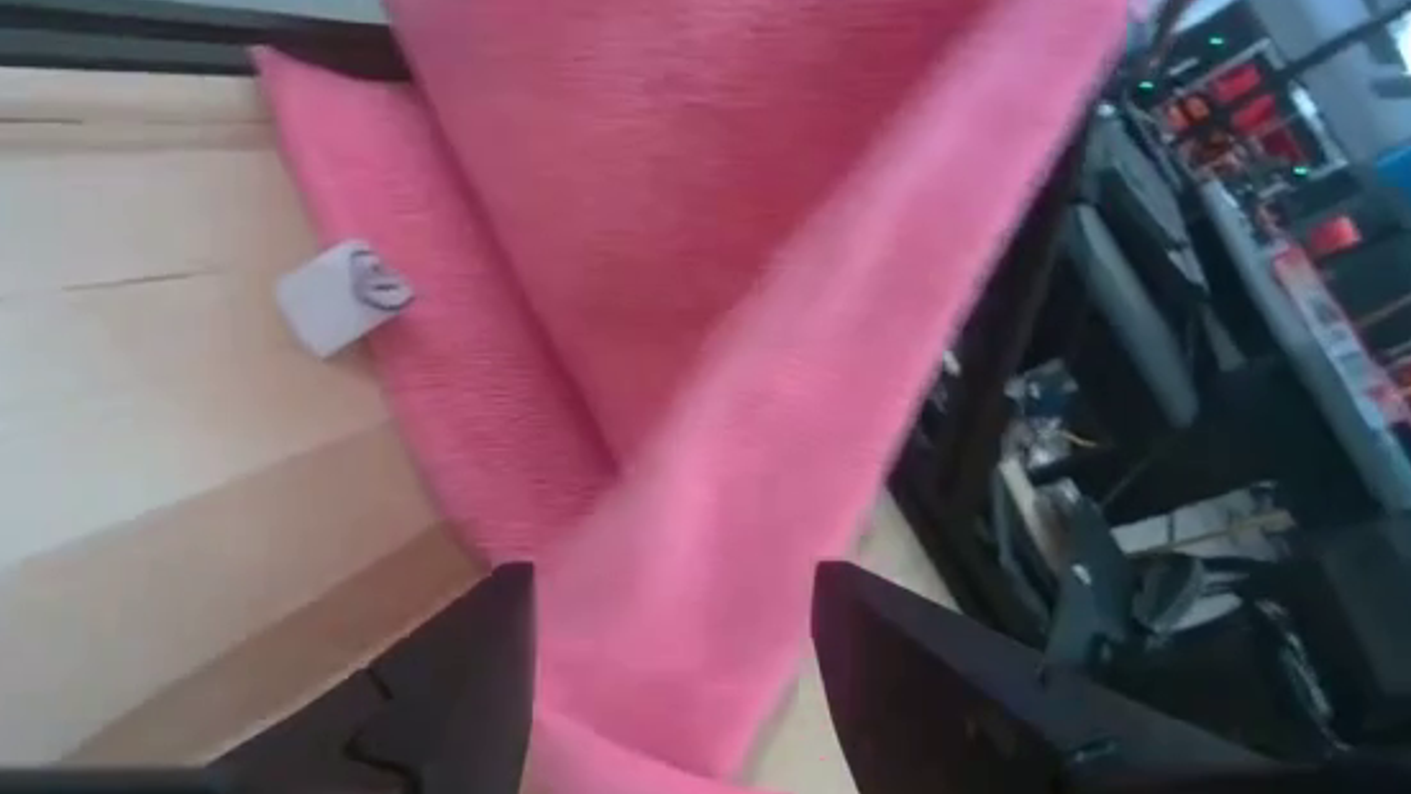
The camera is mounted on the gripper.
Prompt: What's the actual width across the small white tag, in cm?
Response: 2.6 cm

